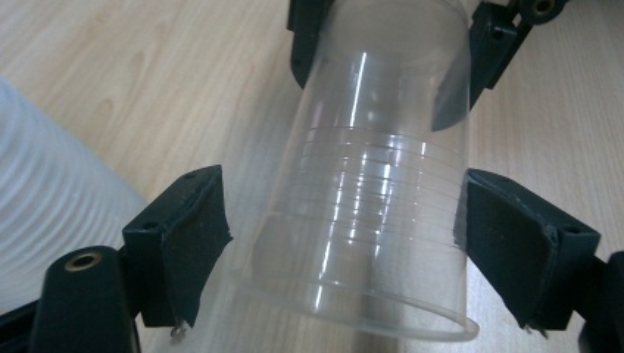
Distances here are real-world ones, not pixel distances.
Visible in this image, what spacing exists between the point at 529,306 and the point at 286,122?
0.518 feet

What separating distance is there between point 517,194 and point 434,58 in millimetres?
46

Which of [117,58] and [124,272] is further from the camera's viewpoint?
[117,58]

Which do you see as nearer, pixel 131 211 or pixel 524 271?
pixel 524 271

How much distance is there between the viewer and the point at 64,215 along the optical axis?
0.116 meters

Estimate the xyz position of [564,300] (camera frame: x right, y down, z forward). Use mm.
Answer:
(53, 26, 67)

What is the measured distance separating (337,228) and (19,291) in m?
0.117

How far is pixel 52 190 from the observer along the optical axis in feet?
0.362

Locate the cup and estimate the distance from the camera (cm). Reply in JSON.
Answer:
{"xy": [373, 199], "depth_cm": 8.6}

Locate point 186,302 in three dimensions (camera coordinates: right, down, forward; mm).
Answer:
(-29, 29, 74)

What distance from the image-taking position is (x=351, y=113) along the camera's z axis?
0.093 meters

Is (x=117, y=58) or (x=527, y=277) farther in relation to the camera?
(x=117, y=58)

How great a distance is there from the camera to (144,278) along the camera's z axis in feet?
0.218

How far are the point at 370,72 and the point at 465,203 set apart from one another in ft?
0.152

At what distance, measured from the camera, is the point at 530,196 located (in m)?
0.078

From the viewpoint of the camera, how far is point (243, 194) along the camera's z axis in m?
0.176

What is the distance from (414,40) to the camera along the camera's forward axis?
95 millimetres

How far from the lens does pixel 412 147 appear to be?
3.56 inches
